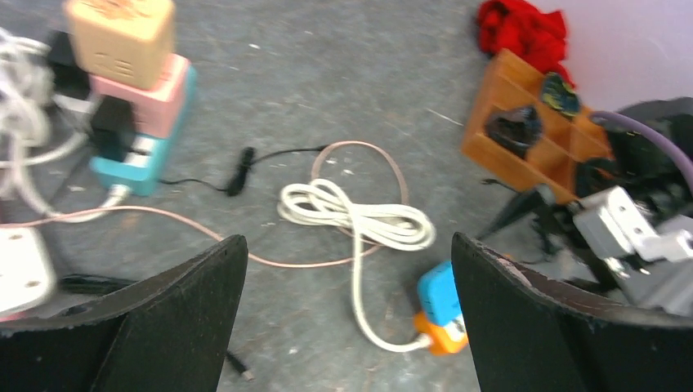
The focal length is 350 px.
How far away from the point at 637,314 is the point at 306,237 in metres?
0.345

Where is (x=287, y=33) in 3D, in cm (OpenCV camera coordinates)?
(-9.7, -24.4, 52.5)

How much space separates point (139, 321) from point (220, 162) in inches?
13.57

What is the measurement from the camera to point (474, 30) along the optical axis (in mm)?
738

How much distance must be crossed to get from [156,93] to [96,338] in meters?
0.294

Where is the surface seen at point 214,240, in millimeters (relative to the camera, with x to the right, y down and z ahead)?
(-139, 44, 356)

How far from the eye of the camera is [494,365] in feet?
0.341

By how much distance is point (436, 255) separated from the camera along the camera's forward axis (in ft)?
1.473

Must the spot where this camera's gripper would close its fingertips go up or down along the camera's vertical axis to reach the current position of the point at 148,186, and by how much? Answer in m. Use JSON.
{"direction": "up", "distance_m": 0.029}

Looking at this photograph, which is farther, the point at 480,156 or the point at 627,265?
the point at 480,156

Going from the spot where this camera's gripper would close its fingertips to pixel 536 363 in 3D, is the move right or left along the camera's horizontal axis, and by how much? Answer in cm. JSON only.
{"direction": "right", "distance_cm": 4.4}

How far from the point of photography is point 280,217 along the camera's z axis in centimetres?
39.4

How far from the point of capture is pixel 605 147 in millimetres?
635

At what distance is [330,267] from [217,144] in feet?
0.626

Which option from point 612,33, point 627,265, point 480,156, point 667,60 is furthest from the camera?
point 612,33

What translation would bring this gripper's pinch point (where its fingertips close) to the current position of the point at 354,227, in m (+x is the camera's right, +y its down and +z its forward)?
(0.004, 0.014, 0.232)

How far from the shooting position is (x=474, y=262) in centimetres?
11.9

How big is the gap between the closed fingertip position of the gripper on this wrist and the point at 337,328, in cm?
24.4

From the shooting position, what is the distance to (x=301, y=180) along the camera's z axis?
0.424 meters

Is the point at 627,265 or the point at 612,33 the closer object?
the point at 627,265

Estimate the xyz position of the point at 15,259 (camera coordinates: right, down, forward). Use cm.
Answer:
(-24.5, 4.5, 25.5)

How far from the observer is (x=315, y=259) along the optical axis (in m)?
0.387

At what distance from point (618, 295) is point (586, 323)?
0.339 m

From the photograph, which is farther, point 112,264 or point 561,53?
point 561,53

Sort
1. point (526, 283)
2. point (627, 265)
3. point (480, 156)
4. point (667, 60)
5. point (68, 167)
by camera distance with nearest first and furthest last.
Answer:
point (526, 283), point (627, 265), point (68, 167), point (480, 156), point (667, 60)

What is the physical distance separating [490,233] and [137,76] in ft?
1.279

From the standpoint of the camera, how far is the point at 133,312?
0.072 m
